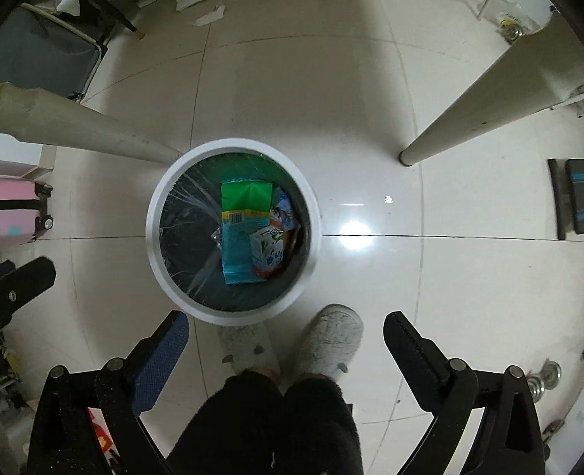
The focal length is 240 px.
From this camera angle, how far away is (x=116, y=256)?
546 mm

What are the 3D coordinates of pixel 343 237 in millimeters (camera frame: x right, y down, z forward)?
(111, 1, 505)

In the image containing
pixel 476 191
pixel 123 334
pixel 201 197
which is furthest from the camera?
pixel 123 334

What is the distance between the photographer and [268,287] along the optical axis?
0.37 meters

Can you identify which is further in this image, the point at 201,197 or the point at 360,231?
the point at 360,231

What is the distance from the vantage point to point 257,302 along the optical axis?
33.6cm

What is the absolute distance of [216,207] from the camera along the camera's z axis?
0.39 meters

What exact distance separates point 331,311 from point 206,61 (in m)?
0.72

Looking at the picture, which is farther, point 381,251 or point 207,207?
point 381,251

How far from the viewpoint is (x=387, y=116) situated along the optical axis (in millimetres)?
478

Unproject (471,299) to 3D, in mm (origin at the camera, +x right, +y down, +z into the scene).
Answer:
(478, 159, 491)

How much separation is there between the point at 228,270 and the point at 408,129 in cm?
49.7

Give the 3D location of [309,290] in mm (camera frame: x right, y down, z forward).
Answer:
(39, 115, 516)

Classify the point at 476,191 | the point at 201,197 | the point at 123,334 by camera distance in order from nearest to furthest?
the point at 201,197
the point at 476,191
the point at 123,334

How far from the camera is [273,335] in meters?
0.53

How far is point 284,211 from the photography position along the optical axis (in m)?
0.38

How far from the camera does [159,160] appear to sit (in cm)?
44.9

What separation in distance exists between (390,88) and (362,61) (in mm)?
103

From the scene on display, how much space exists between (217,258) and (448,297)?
544 mm

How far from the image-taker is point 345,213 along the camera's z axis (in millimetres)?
501

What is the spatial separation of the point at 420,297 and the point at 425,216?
7.45 inches

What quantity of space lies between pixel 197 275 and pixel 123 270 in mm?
372

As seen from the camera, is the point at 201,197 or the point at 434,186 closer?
the point at 201,197
